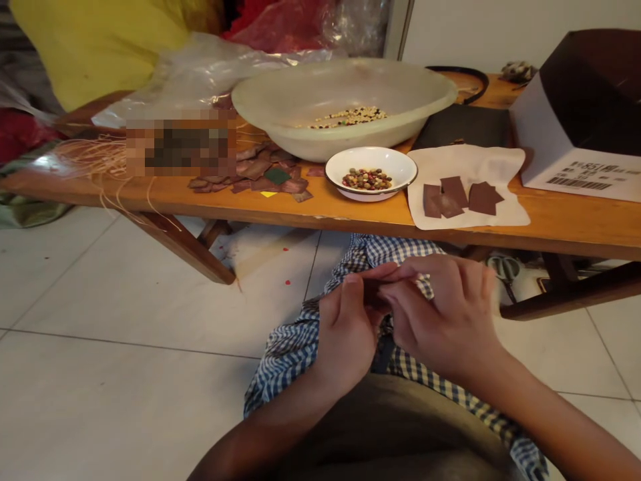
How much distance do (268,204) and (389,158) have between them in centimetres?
18.5

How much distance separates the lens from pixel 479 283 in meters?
0.134

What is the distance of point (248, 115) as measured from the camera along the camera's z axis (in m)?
0.276

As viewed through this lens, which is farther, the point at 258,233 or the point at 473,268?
the point at 258,233

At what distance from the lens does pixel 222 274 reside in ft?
2.123

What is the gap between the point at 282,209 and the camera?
0.290 m

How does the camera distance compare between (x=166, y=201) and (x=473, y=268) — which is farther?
(x=166, y=201)

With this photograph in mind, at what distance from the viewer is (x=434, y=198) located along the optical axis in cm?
26.2

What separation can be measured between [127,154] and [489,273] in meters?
0.559

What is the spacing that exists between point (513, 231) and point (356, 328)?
24.3 centimetres

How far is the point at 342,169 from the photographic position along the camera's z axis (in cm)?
30.0

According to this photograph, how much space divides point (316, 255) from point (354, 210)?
473mm

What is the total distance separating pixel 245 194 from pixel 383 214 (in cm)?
19.6

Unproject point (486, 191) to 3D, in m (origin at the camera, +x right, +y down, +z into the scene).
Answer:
(0.226, -0.088, 0.269)

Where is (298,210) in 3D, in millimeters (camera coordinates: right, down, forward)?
(-28, -53, 286)

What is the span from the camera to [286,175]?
32.5 centimetres

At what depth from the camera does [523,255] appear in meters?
0.651

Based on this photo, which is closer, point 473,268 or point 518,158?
point 473,268

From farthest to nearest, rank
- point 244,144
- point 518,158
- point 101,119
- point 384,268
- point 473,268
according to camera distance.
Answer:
point 101,119
point 244,144
point 518,158
point 384,268
point 473,268

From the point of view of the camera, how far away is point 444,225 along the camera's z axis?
0.249 meters

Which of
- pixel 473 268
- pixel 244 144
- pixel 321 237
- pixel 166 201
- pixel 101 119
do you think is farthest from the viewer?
pixel 321 237

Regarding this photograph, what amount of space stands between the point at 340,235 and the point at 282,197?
0.474 m

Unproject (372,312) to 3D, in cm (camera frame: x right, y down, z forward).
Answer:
(5.1, 9.2, 19.7)
